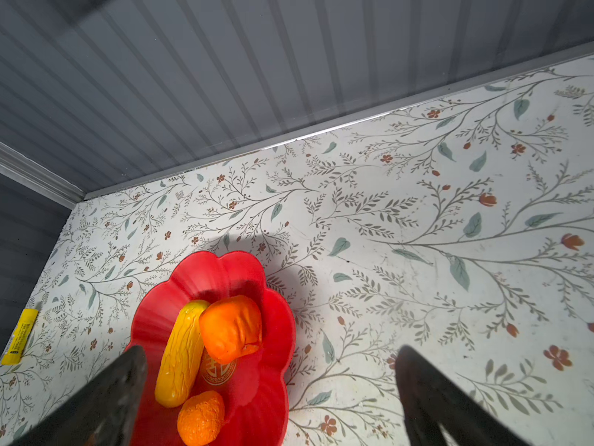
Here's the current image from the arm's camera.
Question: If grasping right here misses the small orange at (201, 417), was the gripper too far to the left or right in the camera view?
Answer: Right

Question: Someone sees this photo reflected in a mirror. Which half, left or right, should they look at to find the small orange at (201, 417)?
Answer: Right

